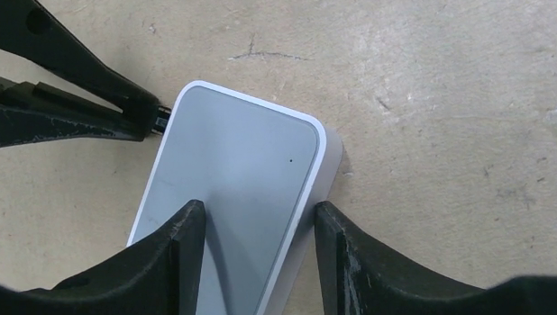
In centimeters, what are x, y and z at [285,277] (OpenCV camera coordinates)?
(0.2, 4.4, 14.2)

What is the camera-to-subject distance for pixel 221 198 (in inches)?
5.83

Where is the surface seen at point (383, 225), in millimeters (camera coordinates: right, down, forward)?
(39, 25, 145)

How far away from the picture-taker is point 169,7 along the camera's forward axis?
0.199m

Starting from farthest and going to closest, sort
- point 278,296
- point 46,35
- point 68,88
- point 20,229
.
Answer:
point 20,229
point 68,88
point 278,296
point 46,35

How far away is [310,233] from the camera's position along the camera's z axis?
14.7 centimetres

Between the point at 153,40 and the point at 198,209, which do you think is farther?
the point at 153,40

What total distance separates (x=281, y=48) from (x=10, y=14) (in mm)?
100

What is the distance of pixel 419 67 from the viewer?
14.6cm

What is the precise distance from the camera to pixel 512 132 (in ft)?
0.432

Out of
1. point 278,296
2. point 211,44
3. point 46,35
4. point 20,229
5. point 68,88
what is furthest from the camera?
point 20,229

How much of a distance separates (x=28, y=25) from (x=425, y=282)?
0.130m

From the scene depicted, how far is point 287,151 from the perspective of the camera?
0.140 m

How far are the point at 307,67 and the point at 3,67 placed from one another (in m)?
0.218

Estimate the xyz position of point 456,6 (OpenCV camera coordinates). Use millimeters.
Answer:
(64, -54, 143)

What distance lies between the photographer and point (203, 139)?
155 mm

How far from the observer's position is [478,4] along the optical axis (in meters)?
0.141

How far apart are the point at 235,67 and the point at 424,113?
84mm

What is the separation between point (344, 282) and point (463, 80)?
8.9cm

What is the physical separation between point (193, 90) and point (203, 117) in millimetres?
13

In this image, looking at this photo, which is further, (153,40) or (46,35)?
(153,40)

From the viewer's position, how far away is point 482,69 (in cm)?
13.8

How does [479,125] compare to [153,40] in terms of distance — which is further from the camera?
[153,40]
